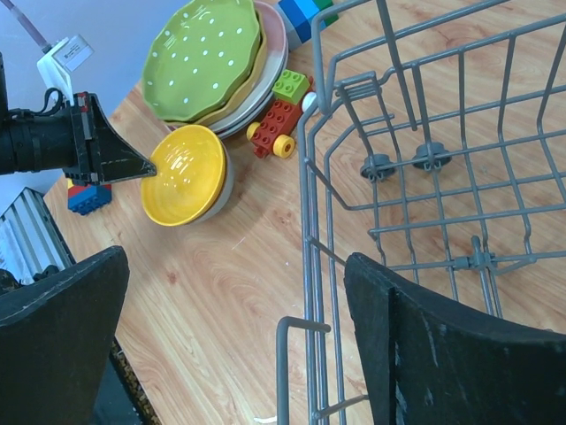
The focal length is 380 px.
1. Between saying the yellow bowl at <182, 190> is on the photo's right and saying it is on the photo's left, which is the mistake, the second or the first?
the first
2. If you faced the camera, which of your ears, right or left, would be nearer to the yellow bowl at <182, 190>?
right
